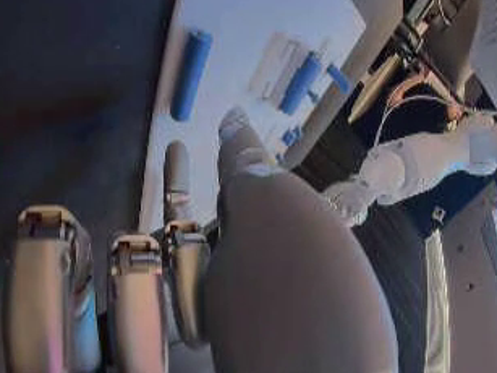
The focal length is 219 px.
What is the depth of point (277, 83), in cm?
20.5
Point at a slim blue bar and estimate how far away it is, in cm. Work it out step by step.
Pixel: (192, 72)
Opposite edges: (179, 120), (200, 32)
Apparent span = sqrt((200 - 179)^2 + (120 - 32)^2) = 90 px
Physical span: about 4.7 cm
Distance = focal length * physical span / apparent span = 219 * 4.7 / 90 = 11.4 cm
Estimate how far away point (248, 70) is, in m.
0.180
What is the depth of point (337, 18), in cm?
21.0
